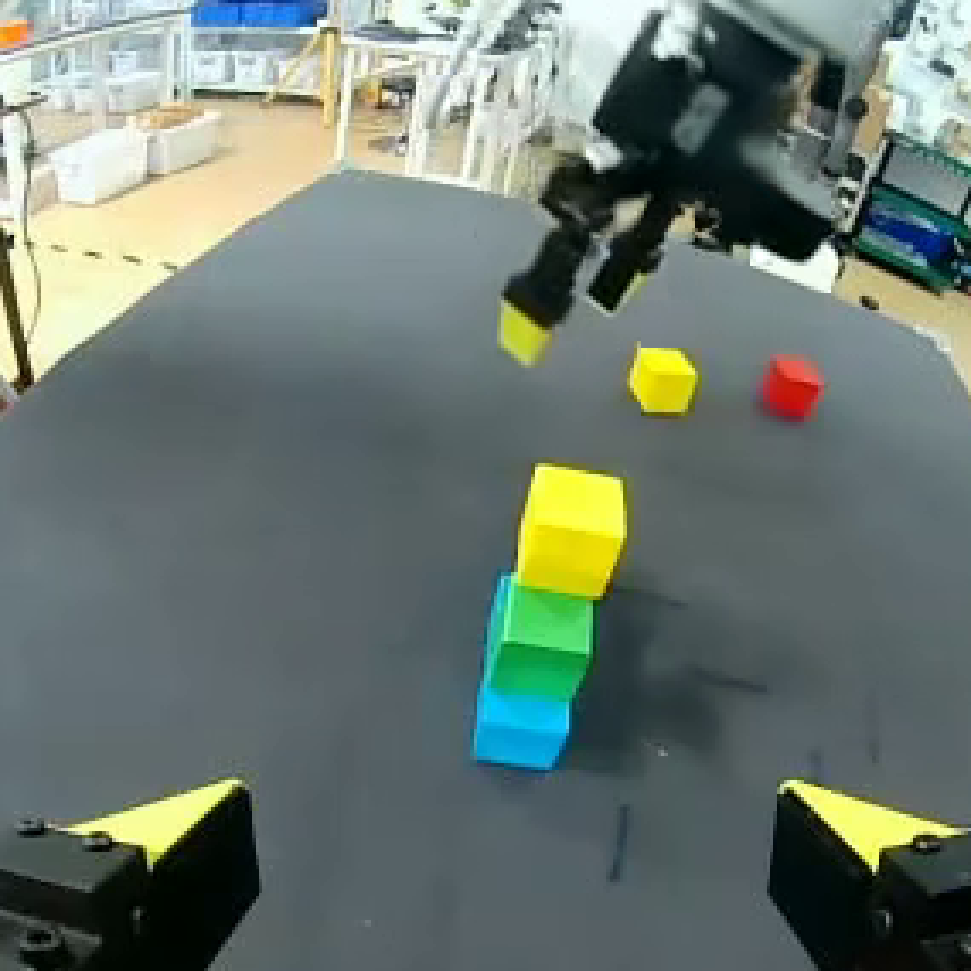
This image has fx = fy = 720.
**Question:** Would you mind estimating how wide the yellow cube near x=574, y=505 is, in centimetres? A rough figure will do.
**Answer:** Best guess: 3 cm.

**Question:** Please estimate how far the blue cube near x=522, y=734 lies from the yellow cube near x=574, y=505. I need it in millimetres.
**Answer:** About 81 mm.

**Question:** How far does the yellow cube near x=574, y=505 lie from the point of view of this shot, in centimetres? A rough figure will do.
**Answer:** Estimated at 23 cm.

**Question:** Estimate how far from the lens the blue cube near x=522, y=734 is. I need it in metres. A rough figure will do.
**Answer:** Roughly 0.25 m from the viewpoint.

